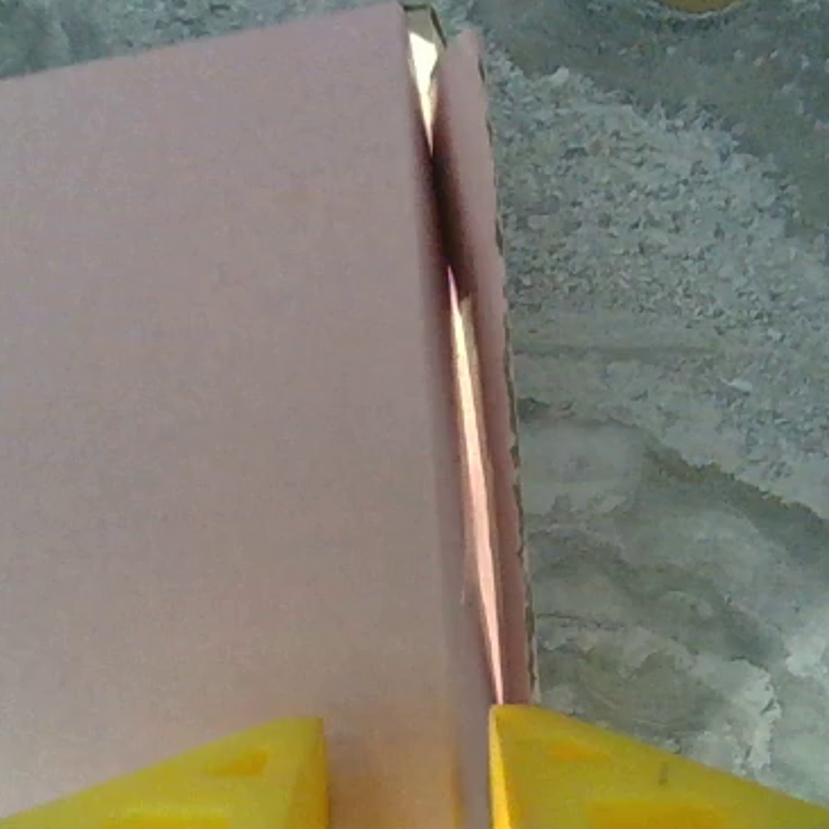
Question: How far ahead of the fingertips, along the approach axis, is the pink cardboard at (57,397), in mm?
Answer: 33 mm

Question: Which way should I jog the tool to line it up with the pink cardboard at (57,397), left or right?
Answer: left

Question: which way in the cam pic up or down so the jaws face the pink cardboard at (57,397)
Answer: up

